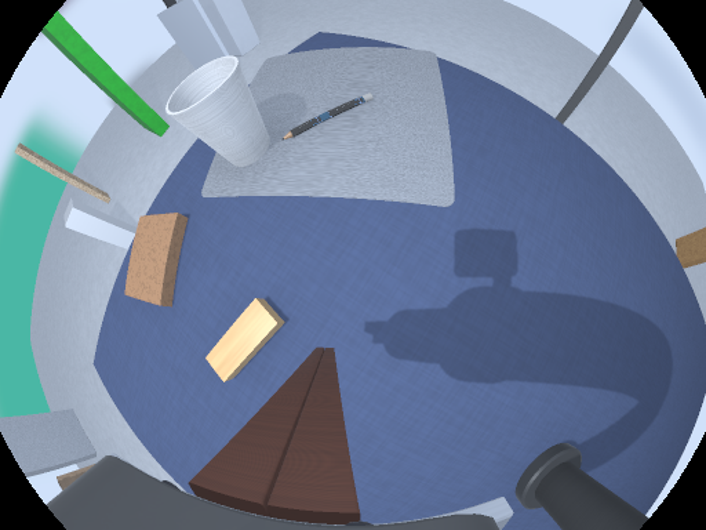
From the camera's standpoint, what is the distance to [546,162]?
0.213 m

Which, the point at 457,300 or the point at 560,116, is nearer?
the point at 457,300

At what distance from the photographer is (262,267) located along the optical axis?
0.729 ft

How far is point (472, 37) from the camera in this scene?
1215mm

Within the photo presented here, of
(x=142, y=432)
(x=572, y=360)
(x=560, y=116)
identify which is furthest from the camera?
(x=560, y=116)

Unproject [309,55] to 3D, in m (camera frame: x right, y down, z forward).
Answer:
(-0.071, -0.341, 0.288)

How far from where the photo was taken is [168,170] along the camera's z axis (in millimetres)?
1196

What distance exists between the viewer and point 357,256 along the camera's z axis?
21.5cm

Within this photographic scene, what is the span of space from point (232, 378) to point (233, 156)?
0.232m

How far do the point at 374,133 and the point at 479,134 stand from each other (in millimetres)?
124

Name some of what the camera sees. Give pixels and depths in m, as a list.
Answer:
- pencil [328,115]: 0.243 m
- block [244,338]: 0.193 m
- box [156,258]: 0.218 m
- cup [221,111]: 0.158 m

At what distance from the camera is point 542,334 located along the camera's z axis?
180mm

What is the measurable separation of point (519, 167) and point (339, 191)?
0.206 metres

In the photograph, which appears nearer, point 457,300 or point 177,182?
point 457,300

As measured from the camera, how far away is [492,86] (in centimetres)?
24.3

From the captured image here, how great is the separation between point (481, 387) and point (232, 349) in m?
0.229

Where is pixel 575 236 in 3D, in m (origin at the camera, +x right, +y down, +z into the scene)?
(0.254, -0.032, 0.193)

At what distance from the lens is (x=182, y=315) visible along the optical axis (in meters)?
0.223
